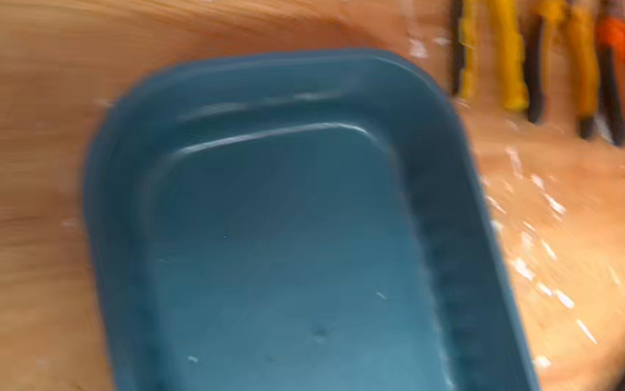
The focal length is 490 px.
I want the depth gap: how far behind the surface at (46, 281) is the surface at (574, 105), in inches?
3.7
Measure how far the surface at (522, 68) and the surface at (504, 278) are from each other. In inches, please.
6.7
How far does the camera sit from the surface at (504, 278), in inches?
9.2
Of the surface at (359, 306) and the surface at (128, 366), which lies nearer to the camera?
surface at (128, 366)
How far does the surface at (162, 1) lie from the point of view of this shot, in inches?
11.2
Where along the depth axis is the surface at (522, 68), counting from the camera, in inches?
13.1
